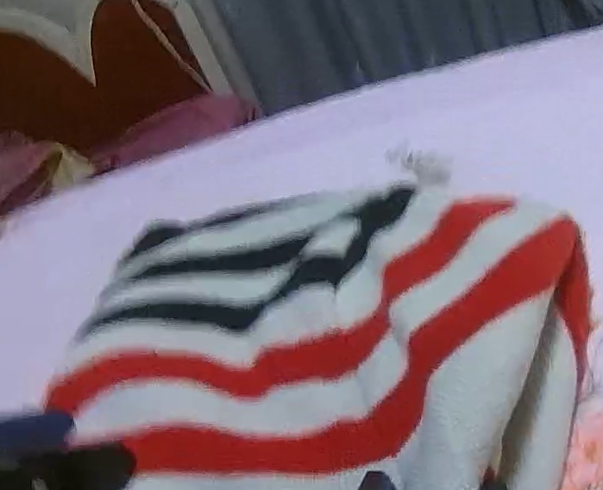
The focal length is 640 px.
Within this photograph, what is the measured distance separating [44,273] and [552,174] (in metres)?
0.39

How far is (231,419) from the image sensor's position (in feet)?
0.63

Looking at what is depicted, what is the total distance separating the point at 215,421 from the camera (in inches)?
7.60

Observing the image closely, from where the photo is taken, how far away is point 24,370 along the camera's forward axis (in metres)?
0.38

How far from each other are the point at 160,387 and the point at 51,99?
72.89 inches

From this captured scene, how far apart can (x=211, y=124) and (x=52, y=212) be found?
102.7cm

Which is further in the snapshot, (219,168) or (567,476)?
(219,168)

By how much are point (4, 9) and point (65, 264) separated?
5.417 ft

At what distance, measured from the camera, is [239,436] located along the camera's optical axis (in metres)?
0.18

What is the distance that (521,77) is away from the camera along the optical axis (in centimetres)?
38.7

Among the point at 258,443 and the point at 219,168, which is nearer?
the point at 258,443

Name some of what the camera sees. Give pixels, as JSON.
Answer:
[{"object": "striped garment", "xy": [322, 339]}]

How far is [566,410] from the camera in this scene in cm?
17.2

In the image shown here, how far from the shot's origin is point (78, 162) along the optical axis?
1.71 m

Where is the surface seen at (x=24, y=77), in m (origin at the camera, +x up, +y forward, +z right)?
(0.536, 1.827, -0.879)

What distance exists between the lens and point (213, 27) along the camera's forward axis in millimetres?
1598

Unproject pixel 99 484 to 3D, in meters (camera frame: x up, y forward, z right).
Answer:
(-0.073, 0.189, -0.068)
